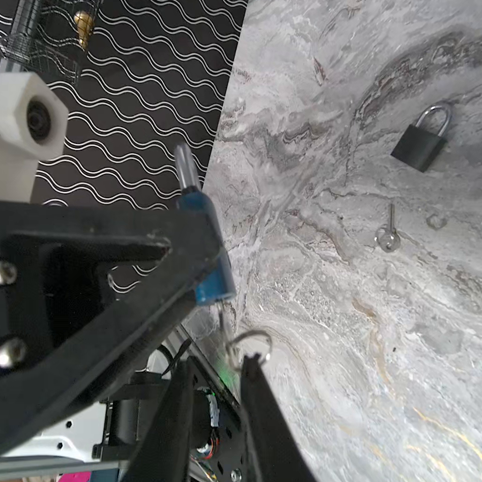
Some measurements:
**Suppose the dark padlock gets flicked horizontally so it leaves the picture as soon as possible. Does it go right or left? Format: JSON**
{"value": "right"}

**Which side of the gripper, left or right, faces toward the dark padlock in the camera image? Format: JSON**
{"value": "right"}

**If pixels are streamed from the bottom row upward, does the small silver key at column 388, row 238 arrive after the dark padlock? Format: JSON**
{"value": "no"}

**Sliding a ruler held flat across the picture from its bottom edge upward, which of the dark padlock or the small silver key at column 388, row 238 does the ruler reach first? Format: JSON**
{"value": "the small silver key"}

